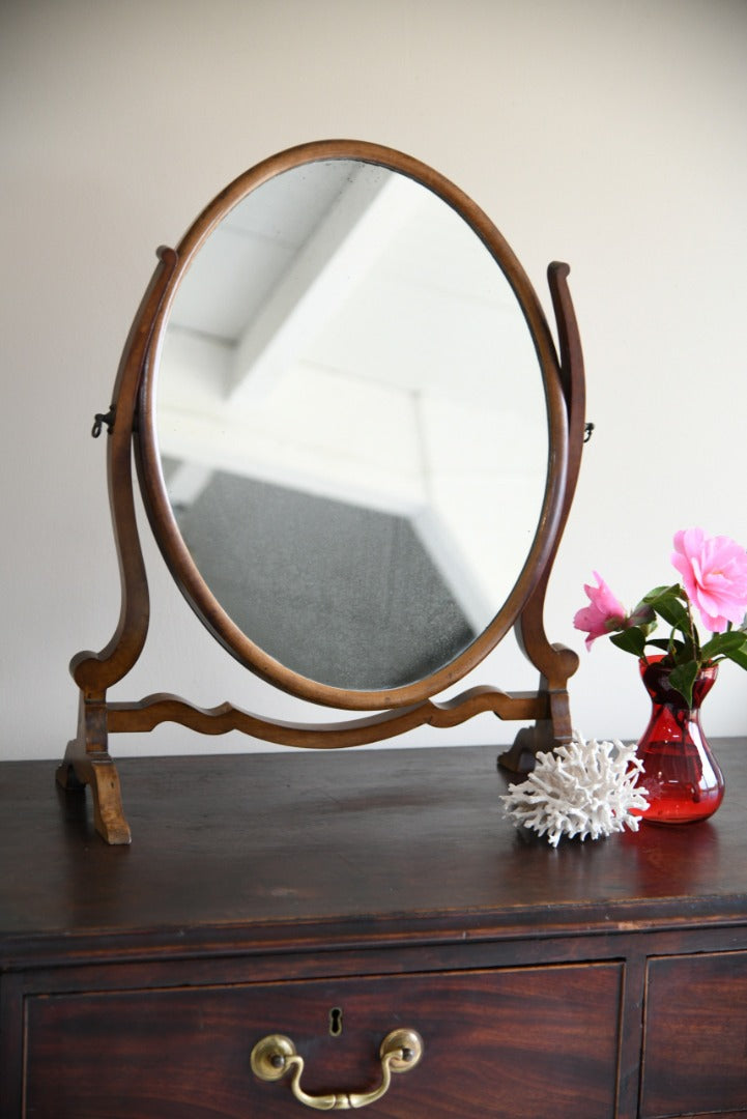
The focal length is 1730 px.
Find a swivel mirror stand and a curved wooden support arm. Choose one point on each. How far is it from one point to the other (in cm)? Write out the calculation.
Swivel mirror stand: at (398, 700), depth ~ 147.0 cm
Curved wooden support arm: at (124, 500), depth ~ 140.4 cm
Gap across the image ~ 27.9 cm
Depth gap = 147.0 - 140.4 = 6.6 cm
Distance = sqrt(gap across the image**2 + depth gap**2) = sqrt(27.9**2 + 6.6**2) = 28.7 cm
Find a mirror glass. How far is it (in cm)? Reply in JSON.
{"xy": [351, 423], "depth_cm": 147.0}
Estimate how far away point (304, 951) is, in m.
1.224
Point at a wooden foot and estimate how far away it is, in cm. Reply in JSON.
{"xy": [99, 791], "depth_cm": 136.9}
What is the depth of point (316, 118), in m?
1.667
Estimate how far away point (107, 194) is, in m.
1.618
